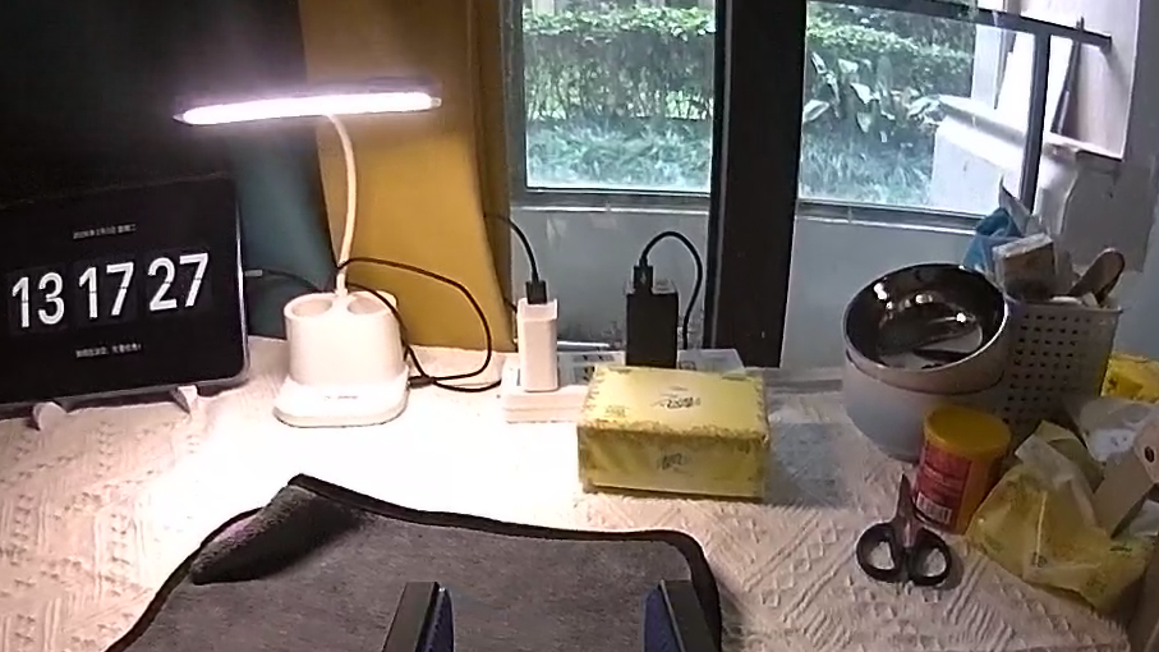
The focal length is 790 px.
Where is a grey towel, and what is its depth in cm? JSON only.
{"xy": [290, 595], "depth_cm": 39.9}
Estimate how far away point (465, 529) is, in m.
0.46
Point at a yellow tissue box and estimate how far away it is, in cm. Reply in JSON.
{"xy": [653, 427], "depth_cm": 47.8}
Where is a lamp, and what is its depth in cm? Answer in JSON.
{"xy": [348, 363], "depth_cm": 60.7}
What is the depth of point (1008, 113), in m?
1.95
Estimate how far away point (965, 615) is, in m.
0.38
